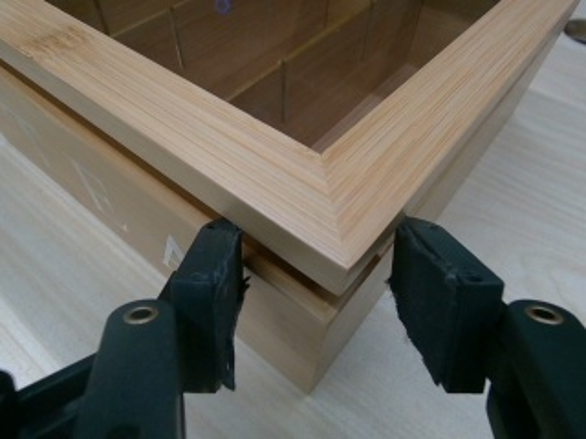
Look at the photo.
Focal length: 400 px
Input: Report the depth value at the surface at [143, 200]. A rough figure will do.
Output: 12 cm.
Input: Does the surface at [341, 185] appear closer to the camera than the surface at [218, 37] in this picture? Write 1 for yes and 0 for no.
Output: 1
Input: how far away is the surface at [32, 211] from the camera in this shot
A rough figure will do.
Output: 20 cm.
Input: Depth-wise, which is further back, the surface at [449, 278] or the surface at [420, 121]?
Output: The surface at [420, 121].
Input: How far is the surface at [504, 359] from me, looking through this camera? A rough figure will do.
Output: 7 cm.
